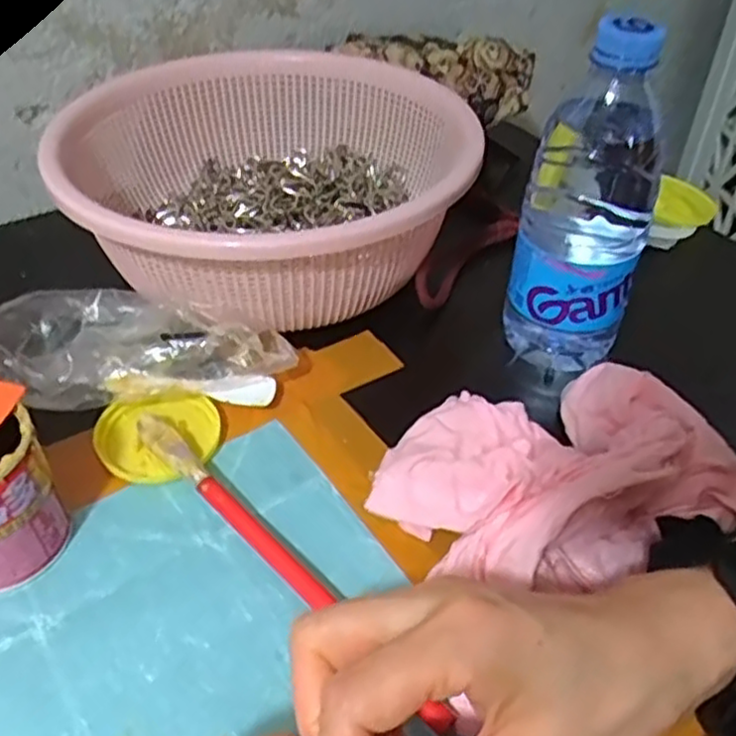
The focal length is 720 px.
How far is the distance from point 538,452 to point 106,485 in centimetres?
22.2

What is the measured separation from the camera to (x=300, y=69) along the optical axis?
59.0cm

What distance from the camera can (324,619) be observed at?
240mm

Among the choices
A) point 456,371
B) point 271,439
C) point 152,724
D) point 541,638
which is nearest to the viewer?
point 541,638

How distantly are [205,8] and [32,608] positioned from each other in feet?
1.56

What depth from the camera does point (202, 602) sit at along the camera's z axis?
1.086ft

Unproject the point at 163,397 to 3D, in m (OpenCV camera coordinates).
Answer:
(-0.119, 0.017, 0.417)

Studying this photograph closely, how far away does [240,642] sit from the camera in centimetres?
31.8

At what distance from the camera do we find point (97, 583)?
0.34m

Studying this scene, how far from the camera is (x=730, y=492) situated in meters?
0.33

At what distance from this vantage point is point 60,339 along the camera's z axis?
0.45m

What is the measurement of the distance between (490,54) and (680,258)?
0.789 feet

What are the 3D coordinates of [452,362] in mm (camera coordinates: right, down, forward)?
(60, -4, 511)

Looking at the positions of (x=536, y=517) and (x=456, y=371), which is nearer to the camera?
(x=536, y=517)

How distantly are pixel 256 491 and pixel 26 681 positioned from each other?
13.2cm

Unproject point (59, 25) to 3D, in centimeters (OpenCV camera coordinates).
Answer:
(-22.9, -25.4, 53.5)

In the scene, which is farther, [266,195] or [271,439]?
[266,195]

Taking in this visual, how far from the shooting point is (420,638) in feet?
0.71

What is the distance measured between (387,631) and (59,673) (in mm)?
162

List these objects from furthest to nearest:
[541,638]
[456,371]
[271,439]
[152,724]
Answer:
[456,371], [271,439], [152,724], [541,638]

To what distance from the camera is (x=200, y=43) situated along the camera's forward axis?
1.954ft

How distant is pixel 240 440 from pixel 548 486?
17.6 cm

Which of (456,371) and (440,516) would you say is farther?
(456,371)
